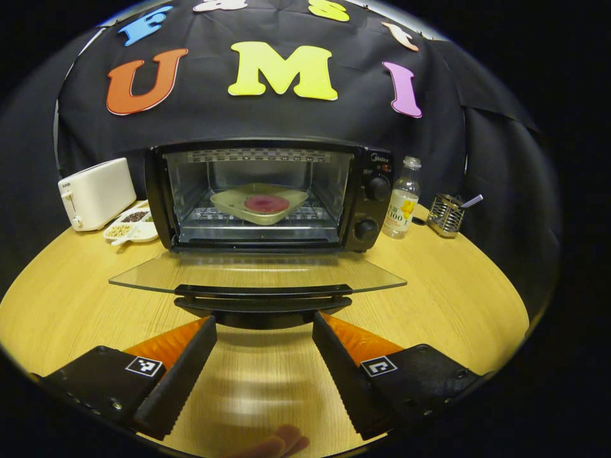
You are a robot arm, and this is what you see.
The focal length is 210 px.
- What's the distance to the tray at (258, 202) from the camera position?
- Looks like 33.9 cm.
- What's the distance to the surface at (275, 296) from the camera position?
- Looks like 14.2 cm.
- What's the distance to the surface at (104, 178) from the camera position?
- Looks like 27.7 cm.
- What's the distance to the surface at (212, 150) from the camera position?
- Looks like 20.2 cm.
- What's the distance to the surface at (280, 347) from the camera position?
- Looks like 17.5 cm.
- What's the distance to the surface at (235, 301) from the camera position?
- Looks like 13.5 cm.
